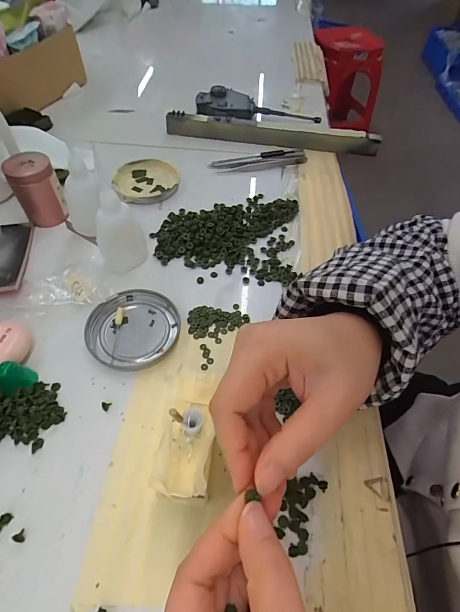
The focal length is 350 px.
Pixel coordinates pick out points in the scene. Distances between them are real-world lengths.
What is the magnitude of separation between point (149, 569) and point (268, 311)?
21.3 centimetres

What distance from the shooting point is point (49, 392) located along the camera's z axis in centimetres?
27.4

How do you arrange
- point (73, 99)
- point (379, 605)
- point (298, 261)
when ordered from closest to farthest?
point (379, 605), point (298, 261), point (73, 99)

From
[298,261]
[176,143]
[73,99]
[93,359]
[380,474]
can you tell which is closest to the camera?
[380,474]

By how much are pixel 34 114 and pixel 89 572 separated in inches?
21.51

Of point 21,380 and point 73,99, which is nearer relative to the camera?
point 21,380

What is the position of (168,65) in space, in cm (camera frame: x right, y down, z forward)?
(-18.1, -71.1, 103.4)

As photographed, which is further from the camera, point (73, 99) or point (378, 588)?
point (73, 99)

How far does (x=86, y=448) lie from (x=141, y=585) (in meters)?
0.093

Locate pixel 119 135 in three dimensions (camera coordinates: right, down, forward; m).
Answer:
(-0.181, -0.280, 0.575)

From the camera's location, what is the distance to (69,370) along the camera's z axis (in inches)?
11.28

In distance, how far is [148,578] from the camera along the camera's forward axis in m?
0.208

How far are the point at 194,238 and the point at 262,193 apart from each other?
123 mm

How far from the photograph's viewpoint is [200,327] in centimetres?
31.4

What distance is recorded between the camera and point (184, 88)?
110.3 cm

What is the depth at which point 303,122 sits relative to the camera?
21.55 inches

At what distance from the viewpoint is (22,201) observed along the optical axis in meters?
0.365

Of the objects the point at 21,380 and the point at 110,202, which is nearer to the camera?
the point at 21,380

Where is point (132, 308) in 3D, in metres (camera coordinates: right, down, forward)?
(-0.091, 0.003, 0.324)

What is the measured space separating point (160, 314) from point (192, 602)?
8.52 inches

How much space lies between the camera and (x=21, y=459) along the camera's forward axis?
0.245m

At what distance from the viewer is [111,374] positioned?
0.284 metres

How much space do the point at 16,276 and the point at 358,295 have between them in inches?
11.95
